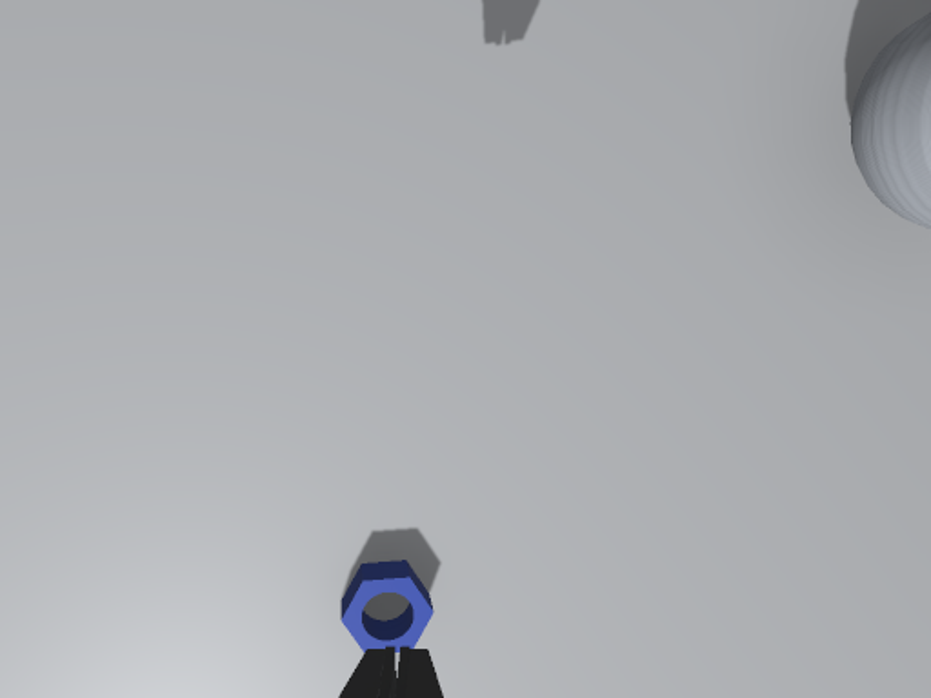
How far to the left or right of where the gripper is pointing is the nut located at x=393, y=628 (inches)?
0.5 inches left
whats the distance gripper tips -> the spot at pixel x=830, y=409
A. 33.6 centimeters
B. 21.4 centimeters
B
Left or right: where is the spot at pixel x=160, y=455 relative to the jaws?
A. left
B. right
A
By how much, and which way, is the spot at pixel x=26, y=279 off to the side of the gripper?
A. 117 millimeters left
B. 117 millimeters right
A
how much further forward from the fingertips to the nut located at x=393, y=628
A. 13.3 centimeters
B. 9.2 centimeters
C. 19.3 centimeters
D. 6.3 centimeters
A
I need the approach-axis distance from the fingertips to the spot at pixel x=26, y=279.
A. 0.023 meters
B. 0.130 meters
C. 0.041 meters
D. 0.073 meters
B
